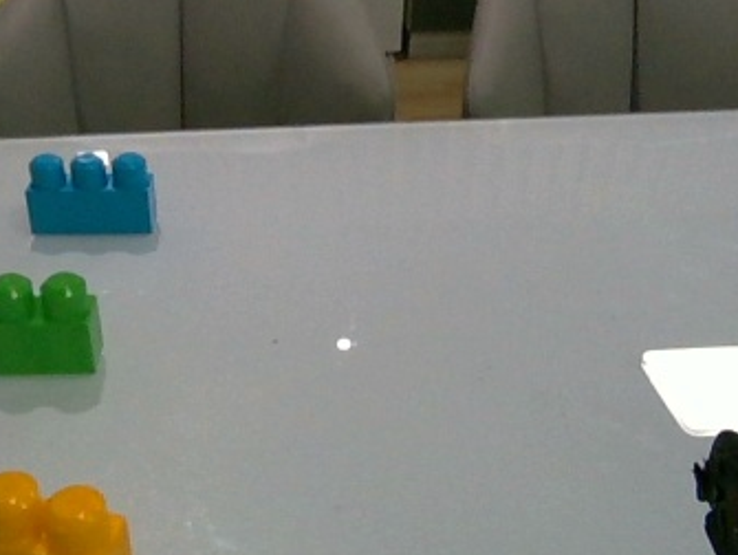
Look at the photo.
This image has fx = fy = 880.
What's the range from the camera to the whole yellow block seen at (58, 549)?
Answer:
13.9 inches
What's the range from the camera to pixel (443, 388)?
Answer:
21.0 inches
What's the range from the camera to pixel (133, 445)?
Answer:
18.6 inches
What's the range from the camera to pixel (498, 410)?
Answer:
20.4 inches
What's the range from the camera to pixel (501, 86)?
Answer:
39.2 inches
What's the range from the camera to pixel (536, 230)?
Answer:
28.4 inches
